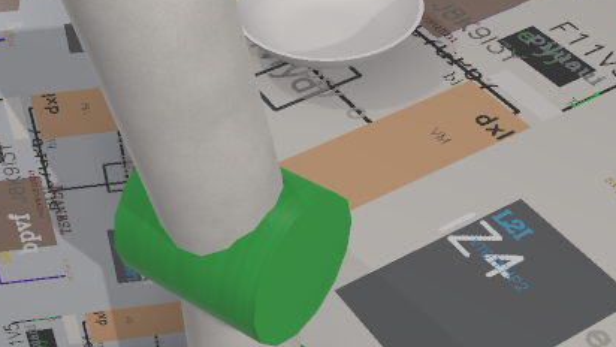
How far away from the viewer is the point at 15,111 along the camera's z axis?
0.409 meters

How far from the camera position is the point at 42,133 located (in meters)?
0.418

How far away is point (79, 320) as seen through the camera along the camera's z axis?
497 millimetres

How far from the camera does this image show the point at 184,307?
416mm

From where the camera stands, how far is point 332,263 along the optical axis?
0.410 meters

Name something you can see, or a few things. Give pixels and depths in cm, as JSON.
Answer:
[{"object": "bowl", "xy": [329, 11], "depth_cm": 76.6}]

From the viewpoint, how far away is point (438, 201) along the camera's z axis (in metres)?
0.622

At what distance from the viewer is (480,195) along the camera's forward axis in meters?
0.625
